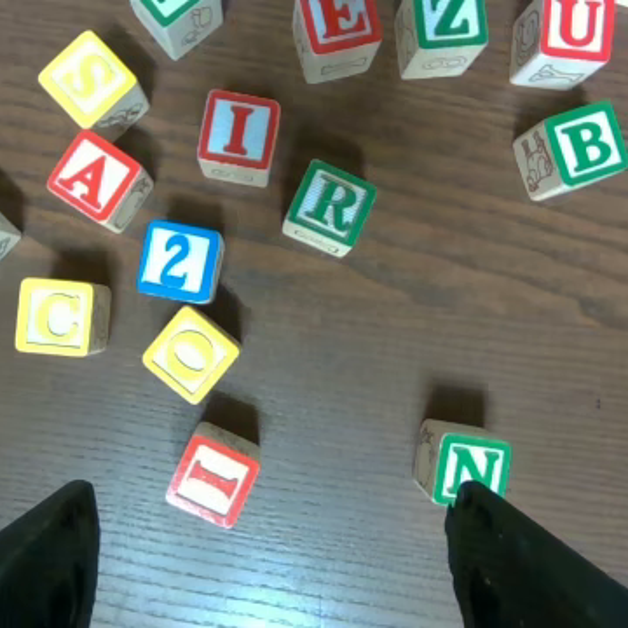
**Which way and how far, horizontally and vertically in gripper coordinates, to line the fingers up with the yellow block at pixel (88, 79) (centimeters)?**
left 7.3 centimeters, then up 5.7 centimeters

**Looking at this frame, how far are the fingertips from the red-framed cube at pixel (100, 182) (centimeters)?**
17.3 centimeters

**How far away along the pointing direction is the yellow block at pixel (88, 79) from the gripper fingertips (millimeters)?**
176 millimeters

